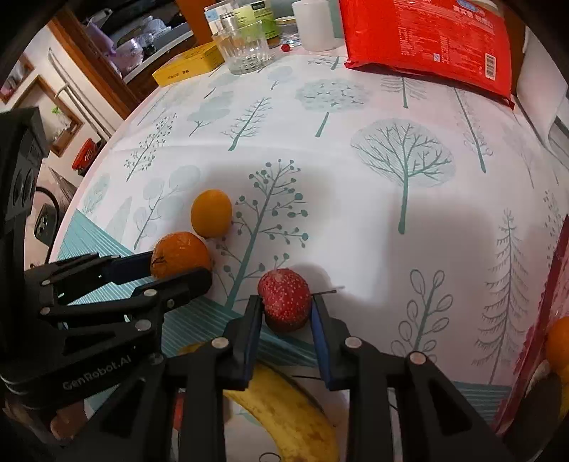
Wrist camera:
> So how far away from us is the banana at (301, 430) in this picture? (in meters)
0.080m
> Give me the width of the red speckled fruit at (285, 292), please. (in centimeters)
2.5cm
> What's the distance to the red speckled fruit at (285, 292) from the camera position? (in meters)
0.109m
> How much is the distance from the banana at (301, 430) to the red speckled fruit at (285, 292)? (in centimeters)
7.6cm
